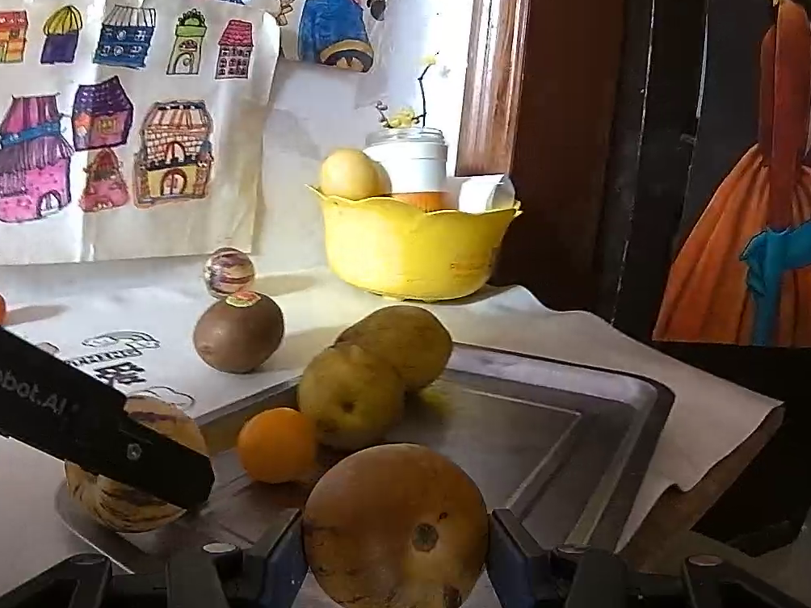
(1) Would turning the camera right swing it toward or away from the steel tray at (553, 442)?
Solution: toward
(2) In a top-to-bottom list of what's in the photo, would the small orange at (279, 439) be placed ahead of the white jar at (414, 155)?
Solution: no
